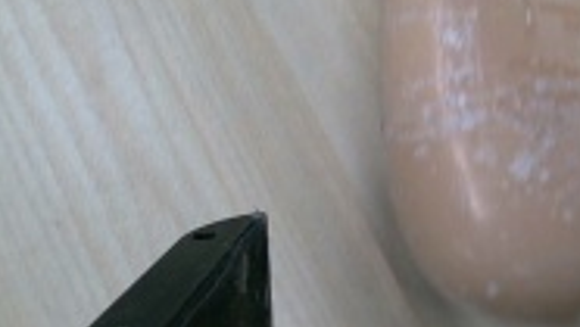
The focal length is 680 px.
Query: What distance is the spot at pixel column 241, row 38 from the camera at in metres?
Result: Somewhere near 0.151 metres.
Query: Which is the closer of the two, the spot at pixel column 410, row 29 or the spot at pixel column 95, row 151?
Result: It's the spot at pixel column 410, row 29.
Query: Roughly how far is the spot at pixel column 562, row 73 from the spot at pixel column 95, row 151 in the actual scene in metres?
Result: Estimated: 0.097 metres.
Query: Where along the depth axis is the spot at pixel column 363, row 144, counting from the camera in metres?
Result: It's about 0.143 metres away.
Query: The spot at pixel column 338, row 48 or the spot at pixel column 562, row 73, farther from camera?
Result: The spot at pixel column 338, row 48 lies farther out.
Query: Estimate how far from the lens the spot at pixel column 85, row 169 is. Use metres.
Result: Roughly 0.153 metres.
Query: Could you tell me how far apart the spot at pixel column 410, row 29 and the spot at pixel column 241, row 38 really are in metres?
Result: ~0.042 metres
